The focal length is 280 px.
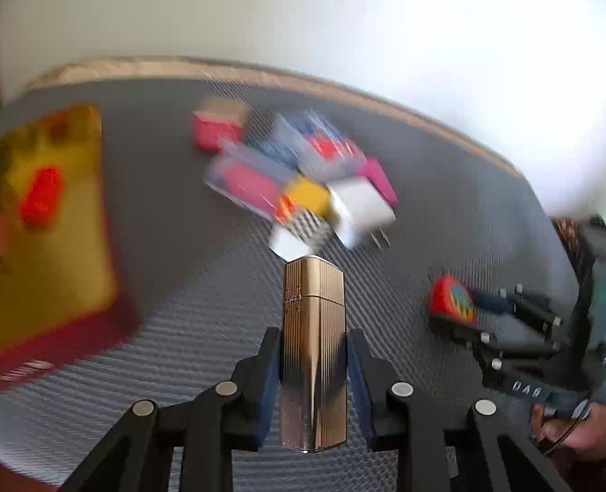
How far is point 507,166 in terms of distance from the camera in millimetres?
507

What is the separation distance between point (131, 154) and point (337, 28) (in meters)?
0.397

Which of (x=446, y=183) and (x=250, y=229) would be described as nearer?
(x=250, y=229)

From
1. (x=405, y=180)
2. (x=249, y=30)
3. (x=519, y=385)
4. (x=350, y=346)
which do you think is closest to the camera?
(x=350, y=346)

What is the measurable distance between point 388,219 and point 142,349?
0.683ft

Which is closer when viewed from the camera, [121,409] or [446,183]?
[121,409]

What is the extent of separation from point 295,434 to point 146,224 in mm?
175

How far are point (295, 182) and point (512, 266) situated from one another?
0.304m

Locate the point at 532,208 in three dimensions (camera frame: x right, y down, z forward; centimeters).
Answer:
(47.5, -8.5, 43.5)

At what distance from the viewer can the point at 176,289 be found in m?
0.170

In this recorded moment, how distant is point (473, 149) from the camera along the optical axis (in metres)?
0.464

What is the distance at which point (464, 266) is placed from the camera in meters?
0.263

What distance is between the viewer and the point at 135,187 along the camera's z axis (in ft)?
0.664

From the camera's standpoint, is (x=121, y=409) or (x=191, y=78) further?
(x=191, y=78)

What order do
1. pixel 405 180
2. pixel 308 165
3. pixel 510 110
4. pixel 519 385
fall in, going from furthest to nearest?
1. pixel 510 110
2. pixel 405 180
3. pixel 308 165
4. pixel 519 385

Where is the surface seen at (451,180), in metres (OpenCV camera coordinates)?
(0.208, -0.094, 0.350)

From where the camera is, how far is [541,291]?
297 mm

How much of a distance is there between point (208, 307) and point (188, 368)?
4.2cm

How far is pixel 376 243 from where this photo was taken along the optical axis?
0.242 metres

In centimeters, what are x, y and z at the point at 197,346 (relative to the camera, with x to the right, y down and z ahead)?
(-6.5, 6.1, 15.5)

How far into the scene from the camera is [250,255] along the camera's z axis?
0.657 feet

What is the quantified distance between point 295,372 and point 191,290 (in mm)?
103

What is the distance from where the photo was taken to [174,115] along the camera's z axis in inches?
10.46
